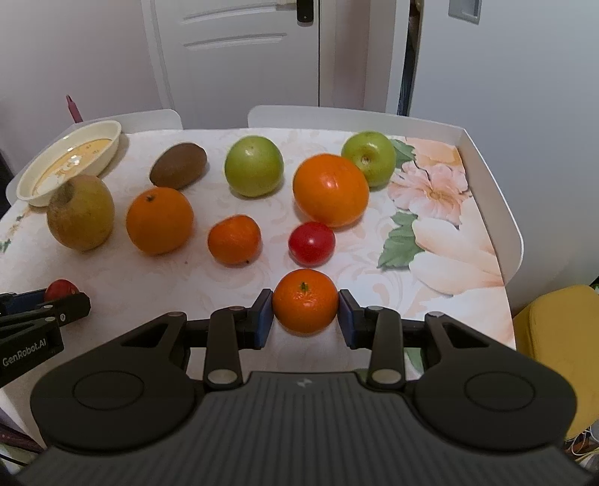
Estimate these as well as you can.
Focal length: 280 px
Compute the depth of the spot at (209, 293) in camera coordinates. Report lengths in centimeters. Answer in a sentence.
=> The z-distance from the camera to the spot at (209, 293) is 18.5 cm.
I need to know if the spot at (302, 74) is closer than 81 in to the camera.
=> Yep
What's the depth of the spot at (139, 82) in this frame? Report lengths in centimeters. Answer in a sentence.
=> In this image, the depth of the spot at (139, 82) is roughly 101.6 cm.
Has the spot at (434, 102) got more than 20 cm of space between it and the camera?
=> Yep
